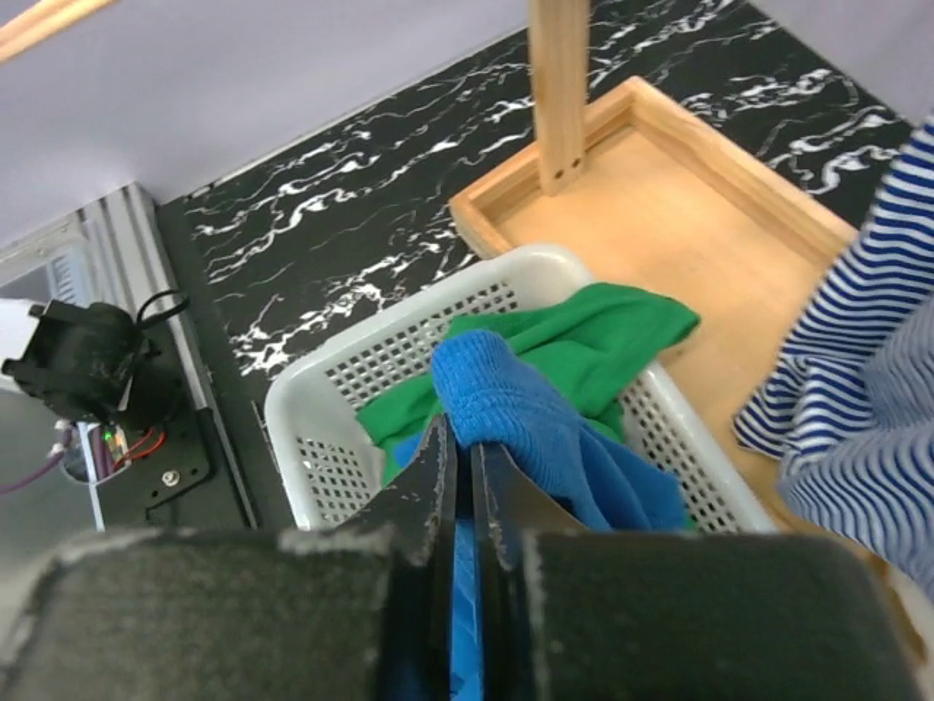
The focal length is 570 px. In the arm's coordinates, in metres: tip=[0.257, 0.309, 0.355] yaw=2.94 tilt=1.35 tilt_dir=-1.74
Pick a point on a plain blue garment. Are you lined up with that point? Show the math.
Plain blue garment: at (498, 400)
Where the gripper would land if lowered vertically: (465, 431)
Error right in the image ≈ 0.010 m
Error up in the image ≈ -0.001 m
Image right, in the arm's axes = (cos(yaw), sin(yaw)) = (cos(2.94), sin(2.94)) = (-0.980, 0.200)
Image up, in the arm's axes = (-sin(yaw), cos(yaw)) = (-0.200, -0.980)
Move = error right × image right + error up × image up = 0.010 × (-0.980, 0.200) + (-0.001) × (-0.200, -0.980) = (-0.010, 0.003) m
Target = tip + move = (0.257, 0.309) + (-0.010, 0.003) = (0.247, 0.312) m
Distance to move = √((-0.010)² + 0.003²) = 0.010 m
Lined up (within 0.02 m)? 0.010 < 0.02, so yes
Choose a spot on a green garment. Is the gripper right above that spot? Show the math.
Green garment: at (591, 342)
Where the gripper would land if lowered vertically: (465, 431)
Error right in the image ≈ 0.056 m
Error up in the image ≈ 0.140 m
Image right, in the arm's axes = (cos(yaw), sin(yaw)) = (cos(2.94), sin(2.94)) = (-0.980, 0.200)
Image up, in the arm's axes = (-sin(yaw), cos(yaw)) = (-0.200, -0.980)
Move = error right × image right + error up × image up = 0.056 × (-0.980, 0.200) + 0.140 × (-0.200, -0.980) = (-0.083, -0.126) m
Target = tip + move = (0.257, 0.309) + (-0.083, -0.126) = (0.174, 0.183) m
Distance to move = √((-0.083)² + (-0.126)²) = 0.151 m
Lined up (within 0.02 m)? 0.151 ≥ 0.02, so no
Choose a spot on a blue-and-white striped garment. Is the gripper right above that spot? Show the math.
Blue-and-white striped garment: at (844, 408)
Where the gripper would land if lowered vertically: (465, 431)
Error right in the image ≈ 0.210 m
Error up in the image ≈ 0.085 m
Image right, in the arm's axes = (cos(yaw), sin(yaw)) = (cos(2.94), sin(2.94)) = (-0.980, 0.200)
Image up, in the arm's axes = (-sin(yaw), cos(yaw)) = (-0.200, -0.980)
Move = error right × image right + error up × image up = 0.210 × (-0.980, 0.200) + 0.085 × (-0.200, -0.980) = (-0.223, -0.041) m
Target = tip + move = (0.257, 0.309) + (-0.223, -0.041) = (0.034, 0.268) m
Distance to move = √((-0.223)² + (-0.041)²) = 0.227 m
Lined up (within 0.02 m)? 0.227 ≥ 0.02, so no
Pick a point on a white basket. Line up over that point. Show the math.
White basket: at (329, 459)
Where the gripper would land if lowered vertically: (465, 431)
Error right in the image ≈ -0.147 m
Error up in the image ≈ 0.082 m (measured in the arm's xy plane; from this camera angle, the point appears below the landing spot)
Image right, in the arm's axes = (cos(yaw), sin(yaw)) = (cos(2.94), sin(2.94)) = (-0.980, 0.200)
Image up, in the arm's axes = (-sin(yaw), cos(yaw)) = (-0.200, -0.980)
Move = error right × image right + error up × image up = -0.147 × (-0.980, 0.200) + 0.082 × (-0.200, -0.980) = (0.128, -0.110) m
Target = tip + move = (0.257, 0.309) + (0.128, -0.110) = (0.385, 0.199) m
Distance to move = √(0.128² + (-0.110)²) = 0.169 m
Lined up before moving (within 0.02 m)? 0.169 ≥ 0.02, so no
